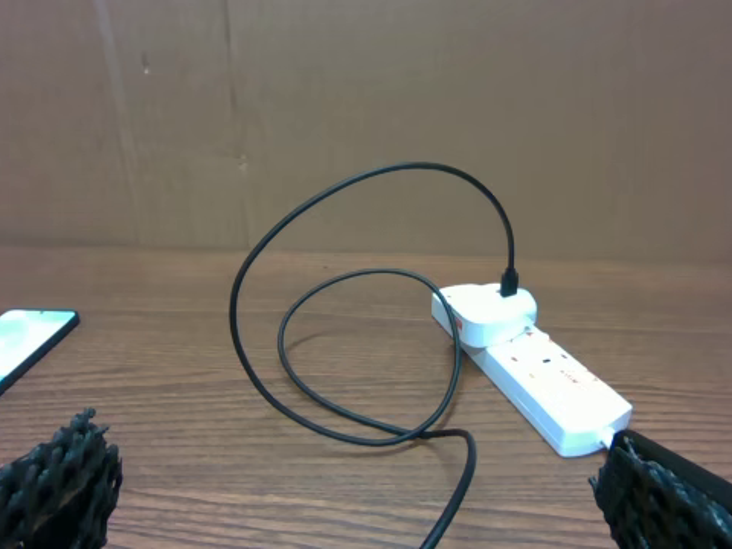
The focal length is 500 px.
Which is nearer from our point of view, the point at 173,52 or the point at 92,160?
the point at 173,52

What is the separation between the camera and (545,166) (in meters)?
0.58

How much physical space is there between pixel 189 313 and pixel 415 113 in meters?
0.33

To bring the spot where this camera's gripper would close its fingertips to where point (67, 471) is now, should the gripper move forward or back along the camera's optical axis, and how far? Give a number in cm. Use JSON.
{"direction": "back", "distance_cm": 1.8}

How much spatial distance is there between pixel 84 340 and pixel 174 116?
0.28 m

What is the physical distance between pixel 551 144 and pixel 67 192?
60.1cm

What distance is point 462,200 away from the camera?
0.60 m

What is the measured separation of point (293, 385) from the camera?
15.68 inches

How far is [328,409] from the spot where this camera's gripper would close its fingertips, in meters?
0.29

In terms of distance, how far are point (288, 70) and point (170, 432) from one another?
39.6 cm

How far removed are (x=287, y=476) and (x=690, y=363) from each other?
13.73 inches

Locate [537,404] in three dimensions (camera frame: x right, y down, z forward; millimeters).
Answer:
(120, 91, 346)

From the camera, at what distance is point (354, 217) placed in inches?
24.48

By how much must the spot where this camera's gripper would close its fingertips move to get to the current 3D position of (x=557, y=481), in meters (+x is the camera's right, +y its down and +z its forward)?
(0.121, 0.096, 0.217)

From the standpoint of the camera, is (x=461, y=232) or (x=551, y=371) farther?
(x=461, y=232)

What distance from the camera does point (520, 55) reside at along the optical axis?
0.53 m

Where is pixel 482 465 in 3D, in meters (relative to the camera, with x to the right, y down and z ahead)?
(0.076, 0.125, 0.323)

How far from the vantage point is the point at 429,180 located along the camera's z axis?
0.60m

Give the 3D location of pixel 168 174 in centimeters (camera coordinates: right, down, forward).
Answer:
(-24.4, -12.4, 61.1)

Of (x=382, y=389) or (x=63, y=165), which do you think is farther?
(x=63, y=165)

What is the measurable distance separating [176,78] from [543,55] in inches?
16.04

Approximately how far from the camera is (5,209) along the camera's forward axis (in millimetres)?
649

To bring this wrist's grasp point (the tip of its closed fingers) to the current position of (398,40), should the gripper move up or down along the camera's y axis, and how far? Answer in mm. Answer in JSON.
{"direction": "up", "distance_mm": 286}

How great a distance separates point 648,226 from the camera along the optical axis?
603 mm

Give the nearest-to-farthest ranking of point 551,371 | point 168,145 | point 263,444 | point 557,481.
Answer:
point 557,481 < point 263,444 < point 551,371 < point 168,145

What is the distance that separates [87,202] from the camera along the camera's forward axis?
635 millimetres

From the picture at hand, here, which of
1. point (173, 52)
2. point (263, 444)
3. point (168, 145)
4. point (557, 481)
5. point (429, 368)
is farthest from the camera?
point (168, 145)
